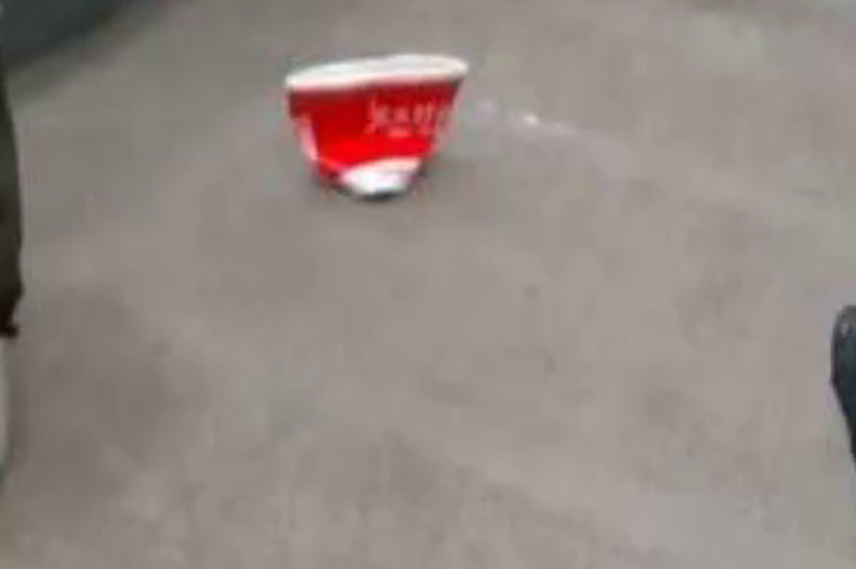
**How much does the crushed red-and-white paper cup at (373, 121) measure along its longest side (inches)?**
5.4

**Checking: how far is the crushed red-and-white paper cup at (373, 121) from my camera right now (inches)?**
40.0

